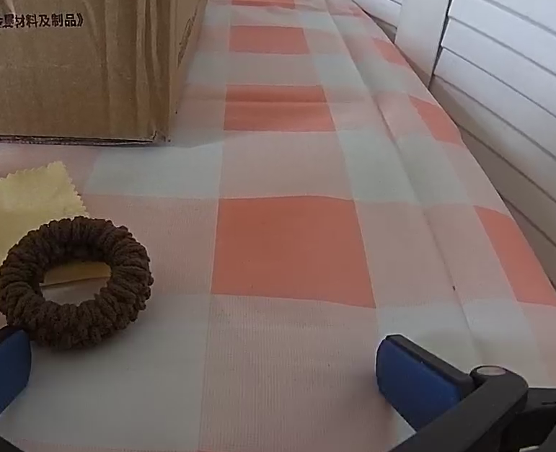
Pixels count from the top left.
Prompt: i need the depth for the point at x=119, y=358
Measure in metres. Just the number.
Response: 0.147

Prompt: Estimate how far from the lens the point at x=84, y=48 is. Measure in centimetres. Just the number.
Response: 20.5

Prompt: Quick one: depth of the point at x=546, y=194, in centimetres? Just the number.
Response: 33.3

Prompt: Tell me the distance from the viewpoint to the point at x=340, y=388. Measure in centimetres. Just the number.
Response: 14.8

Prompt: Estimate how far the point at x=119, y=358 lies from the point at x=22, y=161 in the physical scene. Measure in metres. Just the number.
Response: 0.124

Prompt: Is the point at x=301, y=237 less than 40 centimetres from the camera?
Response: yep

